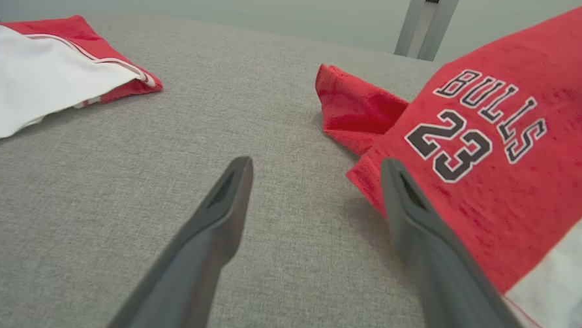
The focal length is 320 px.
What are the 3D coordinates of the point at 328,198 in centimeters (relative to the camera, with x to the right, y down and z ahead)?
(2.5, 2.3, 21.4)

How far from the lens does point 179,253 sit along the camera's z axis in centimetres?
7.1

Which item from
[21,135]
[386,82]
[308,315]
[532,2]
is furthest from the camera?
[532,2]

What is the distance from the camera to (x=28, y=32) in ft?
0.92

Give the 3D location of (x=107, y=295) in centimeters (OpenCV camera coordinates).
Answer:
(-9.1, 6.6, 16.3)

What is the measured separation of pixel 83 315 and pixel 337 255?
0.13m

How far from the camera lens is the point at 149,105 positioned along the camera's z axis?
10.40 inches

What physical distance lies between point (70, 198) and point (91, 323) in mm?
79

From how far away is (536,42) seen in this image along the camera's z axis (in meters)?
0.17

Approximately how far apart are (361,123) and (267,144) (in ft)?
0.24

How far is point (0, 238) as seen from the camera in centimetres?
17.6

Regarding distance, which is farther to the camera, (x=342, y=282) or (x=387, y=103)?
(x=387, y=103)

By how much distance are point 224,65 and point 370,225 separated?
0.23 meters

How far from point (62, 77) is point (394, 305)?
0.932ft

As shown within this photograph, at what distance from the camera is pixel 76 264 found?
0.561ft

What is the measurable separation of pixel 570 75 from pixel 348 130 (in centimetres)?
13.9

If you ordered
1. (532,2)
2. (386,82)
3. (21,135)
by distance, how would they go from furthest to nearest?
(532,2)
(386,82)
(21,135)

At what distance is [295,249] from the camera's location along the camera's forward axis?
0.19m

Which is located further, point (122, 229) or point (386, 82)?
point (386, 82)

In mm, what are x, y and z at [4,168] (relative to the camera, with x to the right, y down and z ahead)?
(-184, 3, 206)

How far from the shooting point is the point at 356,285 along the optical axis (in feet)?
0.58

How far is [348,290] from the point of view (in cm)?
17.4

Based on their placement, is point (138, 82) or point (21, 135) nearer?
point (21, 135)
